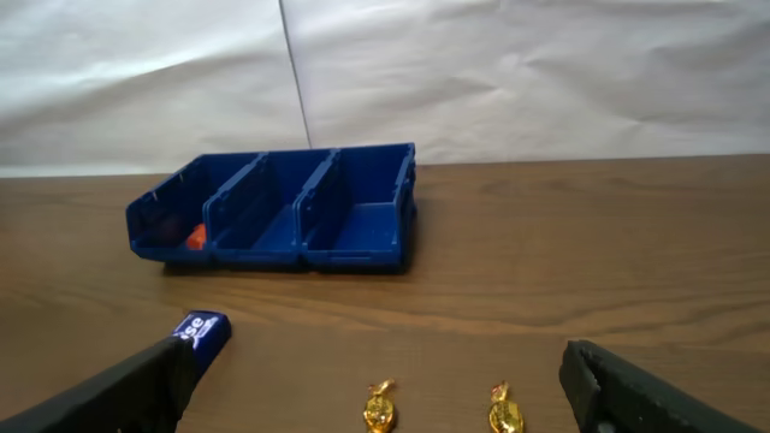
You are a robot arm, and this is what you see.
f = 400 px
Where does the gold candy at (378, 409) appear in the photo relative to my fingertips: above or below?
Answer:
Below.
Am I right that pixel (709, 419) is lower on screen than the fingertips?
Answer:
Yes.
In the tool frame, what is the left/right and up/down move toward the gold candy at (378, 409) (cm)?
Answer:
Left: 0.5 centimeters and down: 16.0 centimeters.
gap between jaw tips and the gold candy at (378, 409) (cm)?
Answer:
Roughly 18.7 centimeters.
